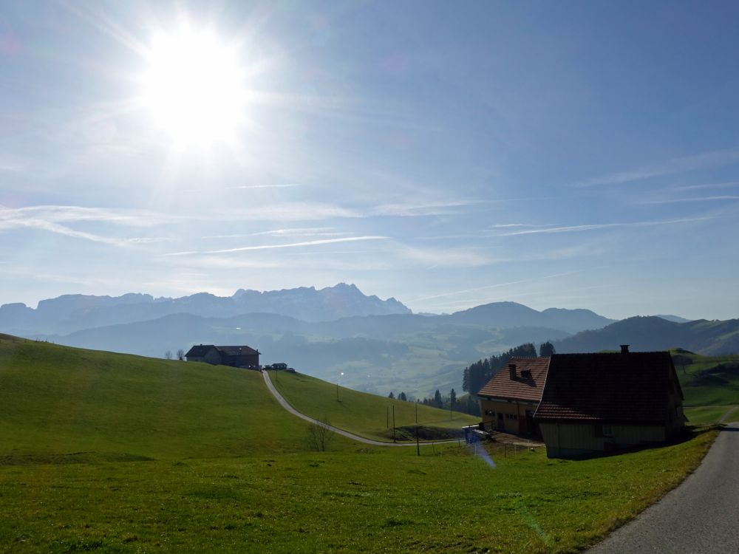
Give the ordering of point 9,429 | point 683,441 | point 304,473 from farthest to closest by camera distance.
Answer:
point 9,429, point 683,441, point 304,473

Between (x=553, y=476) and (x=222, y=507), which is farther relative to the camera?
(x=553, y=476)

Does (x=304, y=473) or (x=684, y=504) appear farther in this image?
(x=304, y=473)

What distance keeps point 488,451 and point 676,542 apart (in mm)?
45821

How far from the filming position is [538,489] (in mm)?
26125

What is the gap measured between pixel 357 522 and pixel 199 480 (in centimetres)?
1333

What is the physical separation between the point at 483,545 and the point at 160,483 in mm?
20355

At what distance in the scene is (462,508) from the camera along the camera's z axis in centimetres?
2181

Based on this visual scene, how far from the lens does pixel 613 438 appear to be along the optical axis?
47.4m

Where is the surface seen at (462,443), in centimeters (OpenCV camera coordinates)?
(1616, 2904, 7869)

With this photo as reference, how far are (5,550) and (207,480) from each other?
13439 millimetres

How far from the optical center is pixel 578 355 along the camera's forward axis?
55656 millimetres

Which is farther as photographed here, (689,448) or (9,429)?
(9,429)

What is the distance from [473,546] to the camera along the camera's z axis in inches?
595

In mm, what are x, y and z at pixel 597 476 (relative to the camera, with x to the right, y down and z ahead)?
(14728, 12866, 29172)

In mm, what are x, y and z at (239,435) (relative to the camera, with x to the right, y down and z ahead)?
(-22061, 26811, 76375)

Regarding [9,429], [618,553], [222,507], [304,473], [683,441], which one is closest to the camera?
[618,553]

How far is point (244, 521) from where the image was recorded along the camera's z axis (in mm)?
19172

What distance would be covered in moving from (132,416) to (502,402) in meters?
62.3

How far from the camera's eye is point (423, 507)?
2227cm

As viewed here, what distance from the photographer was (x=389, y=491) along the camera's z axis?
2714cm

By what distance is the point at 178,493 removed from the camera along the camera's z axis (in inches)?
943

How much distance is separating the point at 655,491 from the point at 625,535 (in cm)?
718
